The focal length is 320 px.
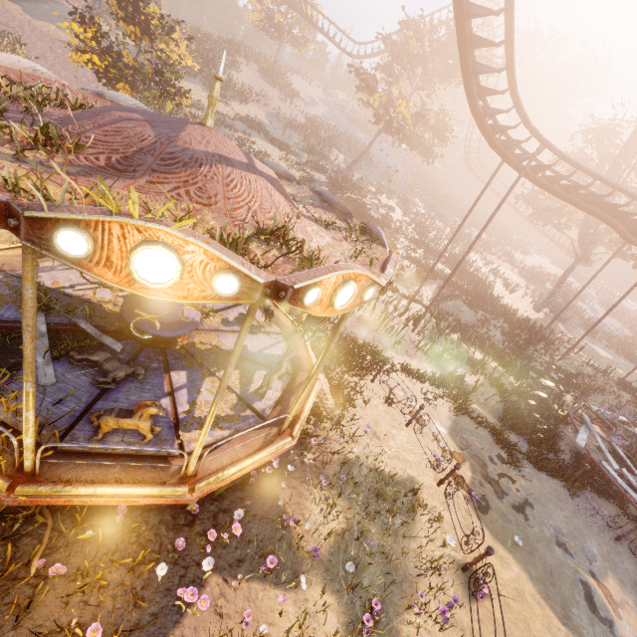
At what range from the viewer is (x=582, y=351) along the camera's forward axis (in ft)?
93.3

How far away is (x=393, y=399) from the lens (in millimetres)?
11297

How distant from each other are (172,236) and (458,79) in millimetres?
33667

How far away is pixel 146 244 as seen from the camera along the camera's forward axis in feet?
8.06

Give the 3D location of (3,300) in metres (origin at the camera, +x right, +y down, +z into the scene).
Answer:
(-6.06, -0.35, 6.13)

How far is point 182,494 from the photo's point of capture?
180 inches

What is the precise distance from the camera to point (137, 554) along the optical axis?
15.4 ft

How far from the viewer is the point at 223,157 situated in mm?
4797

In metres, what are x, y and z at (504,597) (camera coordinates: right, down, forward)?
(4.01, 6.04, 6.89)

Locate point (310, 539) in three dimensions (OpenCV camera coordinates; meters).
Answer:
(-0.17, 4.50, 6.47)

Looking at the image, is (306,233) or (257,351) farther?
(257,351)

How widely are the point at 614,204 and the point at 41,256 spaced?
20149 mm

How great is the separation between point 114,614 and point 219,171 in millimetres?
6039

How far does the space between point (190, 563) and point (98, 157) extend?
5967mm

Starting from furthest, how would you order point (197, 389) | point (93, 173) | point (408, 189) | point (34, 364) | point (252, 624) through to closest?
point (408, 189)
point (197, 389)
point (252, 624)
point (93, 173)
point (34, 364)

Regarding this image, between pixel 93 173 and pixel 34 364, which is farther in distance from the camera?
pixel 93 173

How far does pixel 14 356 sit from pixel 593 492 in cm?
1793

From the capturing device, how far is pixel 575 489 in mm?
11172

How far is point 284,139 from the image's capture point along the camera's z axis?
114 feet

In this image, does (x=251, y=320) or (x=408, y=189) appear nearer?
(x=251, y=320)

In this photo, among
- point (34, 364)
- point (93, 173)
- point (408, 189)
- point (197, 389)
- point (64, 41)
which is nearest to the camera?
point (34, 364)

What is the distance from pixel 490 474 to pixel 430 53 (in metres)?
30.8

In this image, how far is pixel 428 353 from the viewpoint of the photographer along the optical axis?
15906 mm
